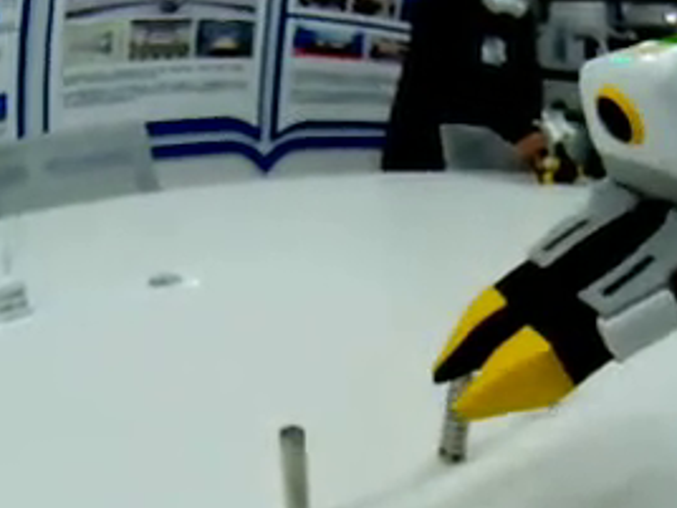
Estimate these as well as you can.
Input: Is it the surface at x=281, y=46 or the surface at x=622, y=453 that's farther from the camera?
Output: The surface at x=281, y=46
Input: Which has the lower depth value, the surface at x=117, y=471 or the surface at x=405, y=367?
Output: The surface at x=117, y=471
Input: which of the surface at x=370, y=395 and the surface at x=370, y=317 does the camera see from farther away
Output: The surface at x=370, y=317
